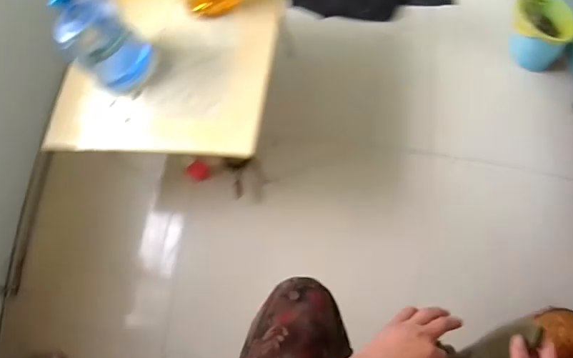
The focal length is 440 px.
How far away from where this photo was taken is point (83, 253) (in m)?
1.800

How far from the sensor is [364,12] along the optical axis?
5.467 feet

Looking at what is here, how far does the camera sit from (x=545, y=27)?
130.5cm

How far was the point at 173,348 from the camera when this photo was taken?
1.310 metres

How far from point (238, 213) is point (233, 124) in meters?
0.409

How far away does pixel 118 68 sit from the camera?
119.6 cm

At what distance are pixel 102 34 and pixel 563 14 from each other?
1493 millimetres

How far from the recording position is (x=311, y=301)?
27.51 inches

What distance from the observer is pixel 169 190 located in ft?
4.958

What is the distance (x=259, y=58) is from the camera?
120.0cm

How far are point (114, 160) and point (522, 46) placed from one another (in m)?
1.656

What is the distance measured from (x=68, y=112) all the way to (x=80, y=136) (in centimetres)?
10.8

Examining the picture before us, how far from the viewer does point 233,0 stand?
4.113ft

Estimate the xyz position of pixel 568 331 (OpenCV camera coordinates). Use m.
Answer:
(0.856, 0.409, 1.060)

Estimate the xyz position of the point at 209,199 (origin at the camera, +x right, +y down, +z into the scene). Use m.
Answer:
(-0.259, 0.067, 1.470)

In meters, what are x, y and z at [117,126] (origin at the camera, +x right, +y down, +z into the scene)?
(-0.478, -0.163, 1.197)
